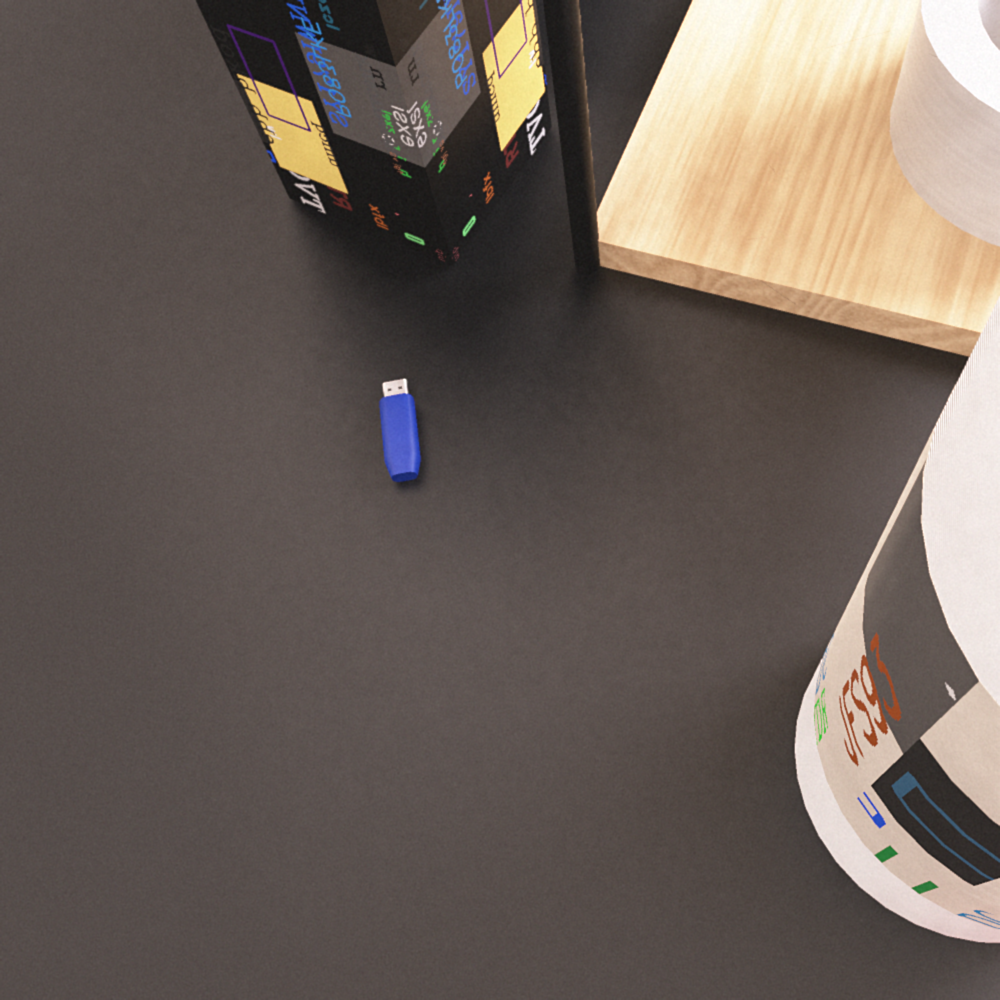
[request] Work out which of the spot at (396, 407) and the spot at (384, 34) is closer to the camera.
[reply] the spot at (384, 34)
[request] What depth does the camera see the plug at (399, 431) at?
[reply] ~33.4 cm
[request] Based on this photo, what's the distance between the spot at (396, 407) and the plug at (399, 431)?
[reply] ~0.9 cm
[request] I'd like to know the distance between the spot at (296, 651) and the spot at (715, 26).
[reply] ~26.6 cm
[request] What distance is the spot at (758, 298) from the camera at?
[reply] ~34.1 cm
